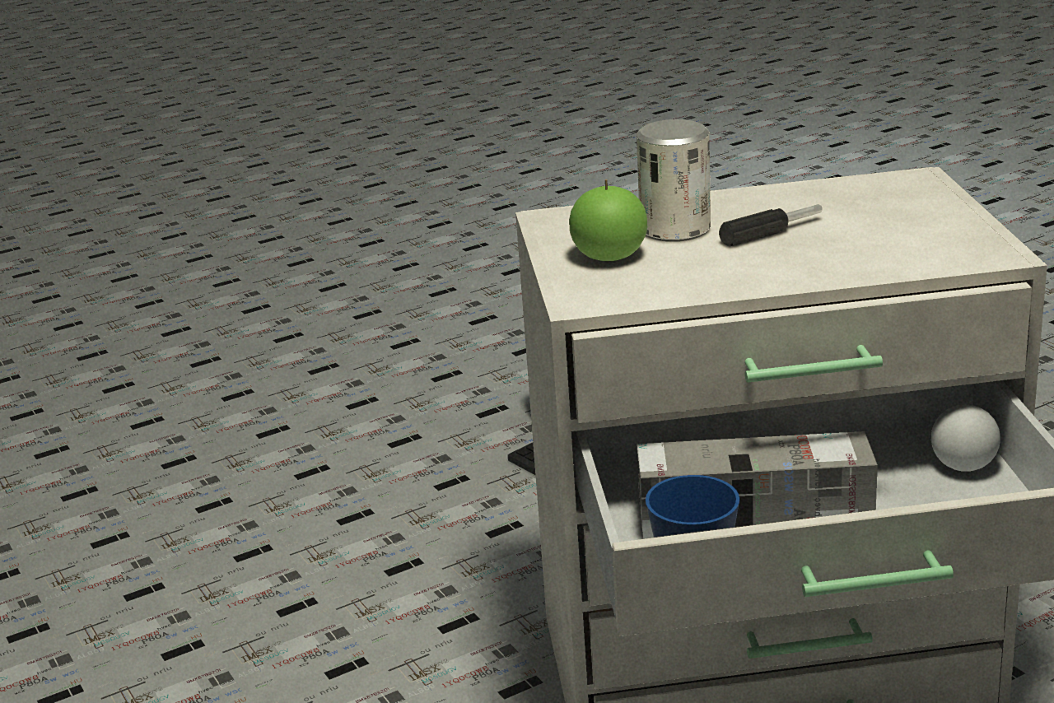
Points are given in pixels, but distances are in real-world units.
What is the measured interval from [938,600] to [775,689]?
0.642ft

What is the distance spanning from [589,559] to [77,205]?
2232 mm

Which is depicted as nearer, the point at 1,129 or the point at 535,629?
the point at 535,629

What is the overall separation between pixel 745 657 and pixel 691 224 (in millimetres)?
457

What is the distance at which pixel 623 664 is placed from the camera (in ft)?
5.309

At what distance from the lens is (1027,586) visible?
6.368 ft

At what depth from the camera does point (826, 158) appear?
3.391 m

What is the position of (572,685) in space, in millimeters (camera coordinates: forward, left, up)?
(1671, -49, -359)

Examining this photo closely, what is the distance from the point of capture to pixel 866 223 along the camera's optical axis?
5.296 feet

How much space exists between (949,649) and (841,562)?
15.48 inches

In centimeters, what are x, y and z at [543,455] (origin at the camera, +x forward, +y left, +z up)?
(171.5, -1.8, -11.5)

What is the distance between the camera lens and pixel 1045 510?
1.355 meters

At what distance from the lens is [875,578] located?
132.5cm

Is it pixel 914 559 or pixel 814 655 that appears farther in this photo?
pixel 814 655

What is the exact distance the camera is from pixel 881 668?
65.41 inches

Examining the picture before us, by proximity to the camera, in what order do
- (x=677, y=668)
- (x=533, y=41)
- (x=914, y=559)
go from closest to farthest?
(x=914, y=559) < (x=677, y=668) < (x=533, y=41)

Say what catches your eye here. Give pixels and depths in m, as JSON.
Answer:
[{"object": "box", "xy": [771, 474], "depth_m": 1.457}, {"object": "can", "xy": [674, 179], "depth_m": 1.570}]

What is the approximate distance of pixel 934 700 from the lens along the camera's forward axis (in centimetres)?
168.9
